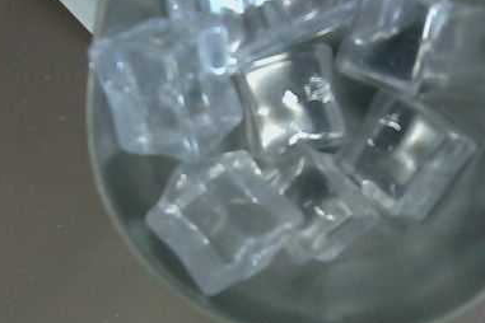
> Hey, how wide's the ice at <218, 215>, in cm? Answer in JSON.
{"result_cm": 3.1}
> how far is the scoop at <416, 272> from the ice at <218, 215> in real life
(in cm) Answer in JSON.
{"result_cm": 7.3}
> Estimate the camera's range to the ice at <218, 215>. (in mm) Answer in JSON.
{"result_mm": 155}
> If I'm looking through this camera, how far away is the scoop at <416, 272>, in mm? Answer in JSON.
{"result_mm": 191}
